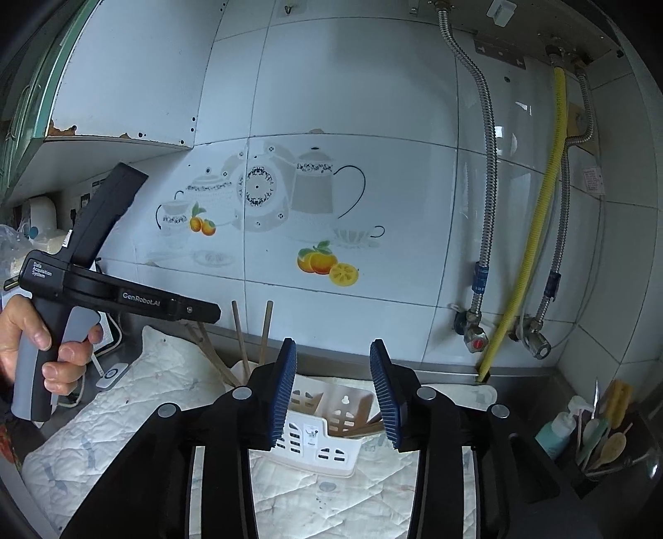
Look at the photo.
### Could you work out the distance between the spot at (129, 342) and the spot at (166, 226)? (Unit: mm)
approx. 386 millimeters

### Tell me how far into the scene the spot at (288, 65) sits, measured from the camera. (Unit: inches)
approx. 12.2 inches

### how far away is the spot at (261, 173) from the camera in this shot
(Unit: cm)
approx. 37.6 centimeters

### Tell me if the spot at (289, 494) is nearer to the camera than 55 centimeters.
yes

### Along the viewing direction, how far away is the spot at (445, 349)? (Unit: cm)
approx. 40.5 centimeters

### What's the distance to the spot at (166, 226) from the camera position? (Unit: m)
approx. 0.443 meters

